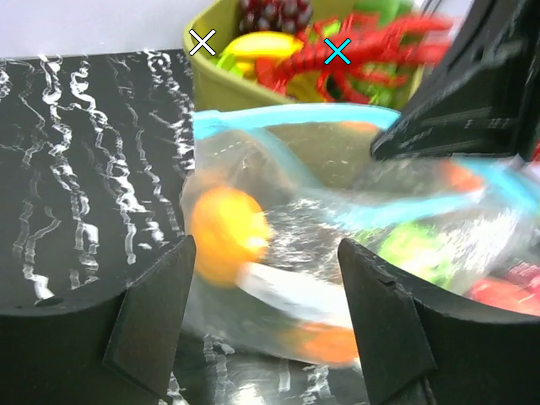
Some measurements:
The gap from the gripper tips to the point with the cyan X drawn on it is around 34 centimetres.
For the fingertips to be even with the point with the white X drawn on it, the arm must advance 33 centimetres.
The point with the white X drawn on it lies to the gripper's left.
